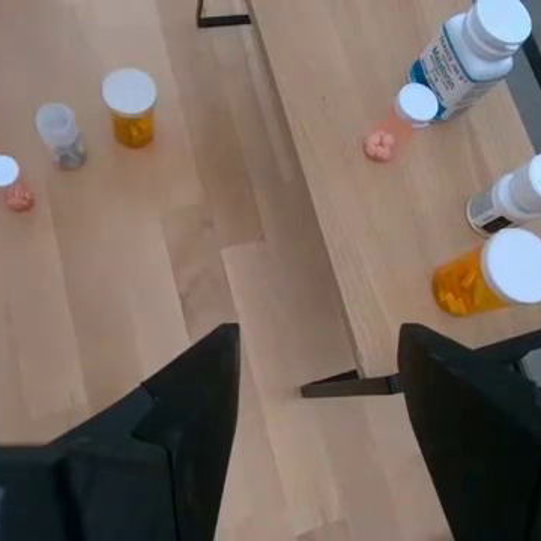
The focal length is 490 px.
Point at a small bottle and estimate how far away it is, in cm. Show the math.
Location: (532, 190)
Edges: (509, 173), (533, 218)
Size in the image = sqrt((533 - 509)^2 + (218 - 173)^2) = 51 px
Physical size: about 3.3 cm
Depth = focal length * physical size / size in the image = 490 * 3.3 / 51 = 31.7 cm
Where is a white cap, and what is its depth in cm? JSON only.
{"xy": [519, 268], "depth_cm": 27.4}
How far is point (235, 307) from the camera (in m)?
0.455
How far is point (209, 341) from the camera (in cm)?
9.6
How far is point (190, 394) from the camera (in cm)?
7.5
